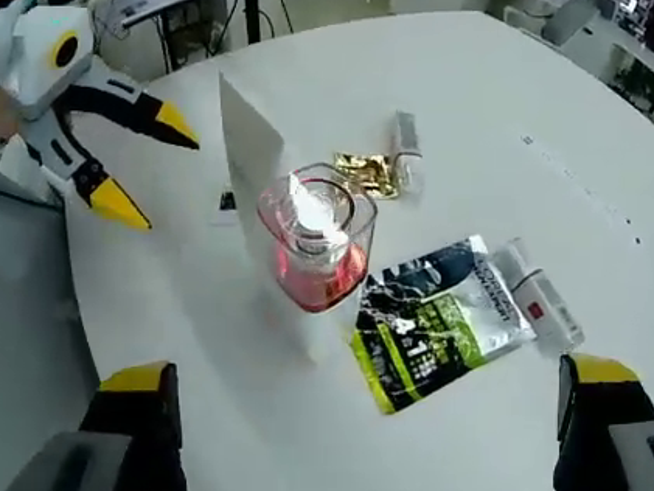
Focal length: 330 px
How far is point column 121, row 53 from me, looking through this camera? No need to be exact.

approximately 127cm

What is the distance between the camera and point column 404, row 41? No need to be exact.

approximately 57cm

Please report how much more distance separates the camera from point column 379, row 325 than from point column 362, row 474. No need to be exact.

approximately 6cm

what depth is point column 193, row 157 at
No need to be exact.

approximately 37cm

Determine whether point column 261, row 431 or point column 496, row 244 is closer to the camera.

point column 261, row 431

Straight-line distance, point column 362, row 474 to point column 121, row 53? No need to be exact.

approximately 193cm

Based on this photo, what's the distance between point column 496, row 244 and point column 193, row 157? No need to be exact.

approximately 36cm

